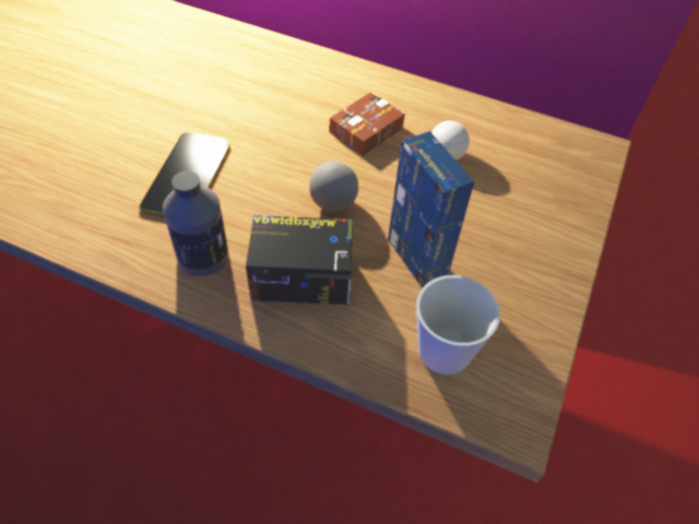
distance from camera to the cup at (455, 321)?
74.7 cm.
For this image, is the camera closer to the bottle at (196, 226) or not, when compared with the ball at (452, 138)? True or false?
True.
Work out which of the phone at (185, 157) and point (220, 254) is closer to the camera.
Point (220, 254).
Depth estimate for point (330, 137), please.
95.9 cm.
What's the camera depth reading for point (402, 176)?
73.5 cm.
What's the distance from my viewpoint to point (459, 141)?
89.5 cm.
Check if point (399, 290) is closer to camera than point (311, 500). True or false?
True.
